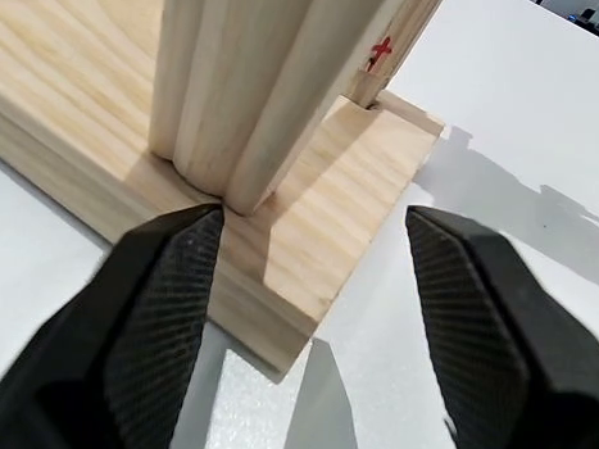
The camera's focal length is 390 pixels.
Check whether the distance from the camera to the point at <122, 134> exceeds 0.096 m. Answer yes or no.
Yes

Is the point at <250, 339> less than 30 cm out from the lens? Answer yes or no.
Yes

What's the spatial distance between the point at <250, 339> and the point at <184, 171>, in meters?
The distance is about 0.053 m.

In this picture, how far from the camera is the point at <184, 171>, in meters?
It's about 0.111 m away.

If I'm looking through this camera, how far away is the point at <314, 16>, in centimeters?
Somewhere near 7.7 cm.

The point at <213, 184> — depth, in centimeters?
Around 11.0 cm.

